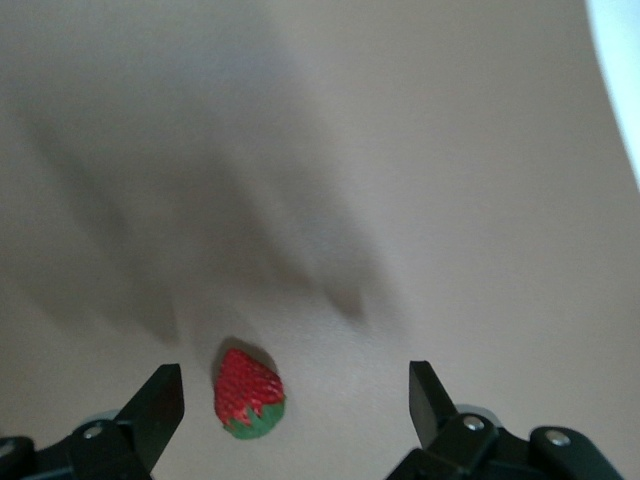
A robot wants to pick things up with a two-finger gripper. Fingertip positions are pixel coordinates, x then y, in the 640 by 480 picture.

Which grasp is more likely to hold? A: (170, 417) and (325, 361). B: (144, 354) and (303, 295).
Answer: A

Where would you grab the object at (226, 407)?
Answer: [[190, 388], [307, 390]]

